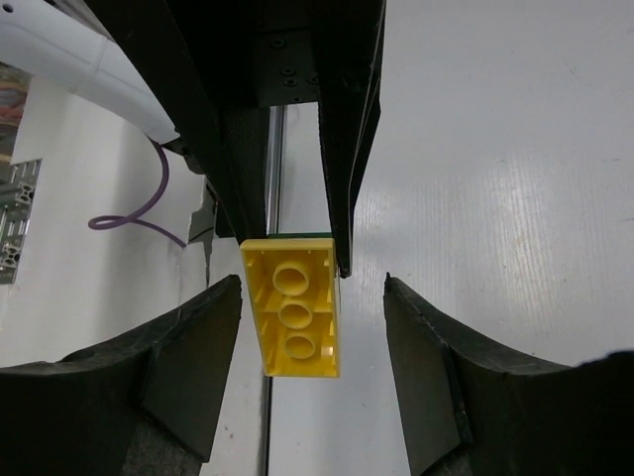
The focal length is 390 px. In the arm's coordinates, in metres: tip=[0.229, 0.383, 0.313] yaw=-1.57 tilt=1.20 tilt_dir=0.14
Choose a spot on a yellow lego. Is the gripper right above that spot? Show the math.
Yellow lego: pixel (291, 272)
Spot straight below the gripper: (311, 284)
Offset right in the picture ≈ -0.003 m
Offset up in the picture ≈ 0.003 m
Picture right, in the arm's axes = (cos(yaw), sin(yaw)) = (cos(-1.57), sin(-1.57)) = (0.001, -1.000)
Picture up, in the arm's axes = (-sin(yaw), cos(yaw)) = (1.000, 0.001)
Move = offset right × picture right + offset up × picture up = -0.003 × (0.001, -1.000) + 0.003 × (1.000, 0.001) = (0.003, 0.003) m
Goal = tip + move = (0.229, 0.383) + (0.003, 0.003) = (0.232, 0.386) m
Distance to move = √(0.003² + 0.003²) = 0.004 m
Lined up (within 0.02 m)? 0.004 < 0.02, so yes
